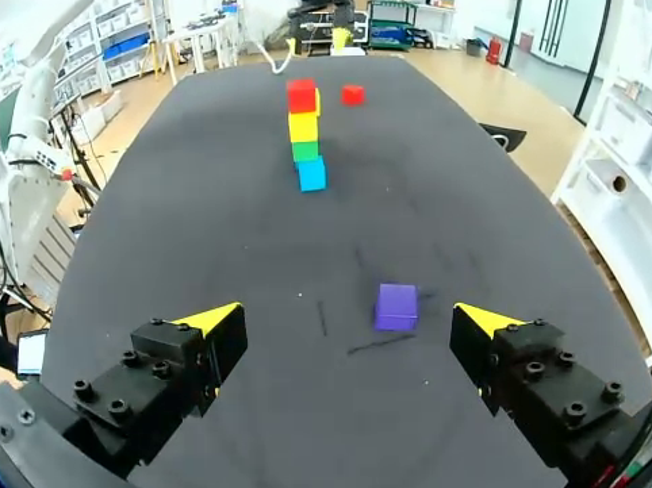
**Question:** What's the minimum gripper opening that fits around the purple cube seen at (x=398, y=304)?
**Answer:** approx. 0.033 meters

